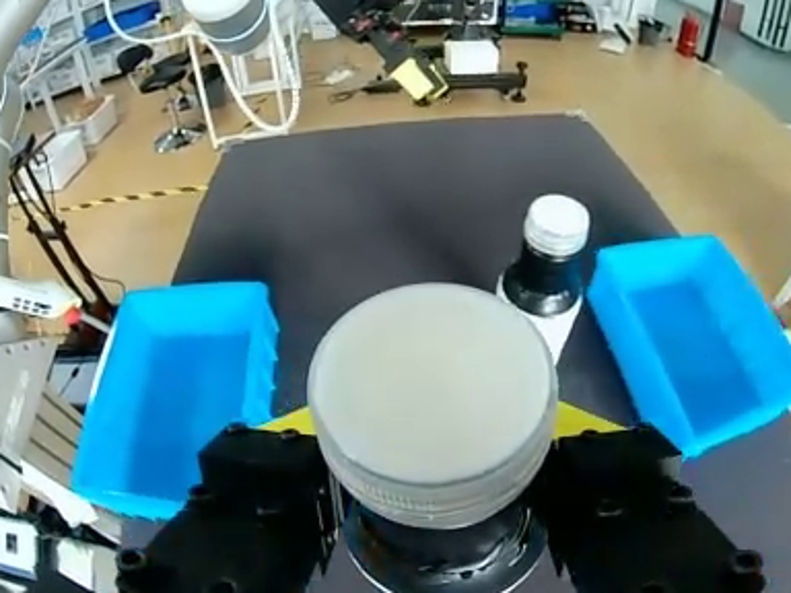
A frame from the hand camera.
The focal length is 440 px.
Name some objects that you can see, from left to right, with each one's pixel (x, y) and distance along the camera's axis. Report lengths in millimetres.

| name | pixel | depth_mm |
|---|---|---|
| white storage bin | [99, 124] | 2181 |
| black office chair | [167, 77] | 1931 |
| blue plastic bin | [180, 365] | 371 |
| white box | [480, 56] | 2460 |
| red fire extinguisher | [689, 33] | 3537 |

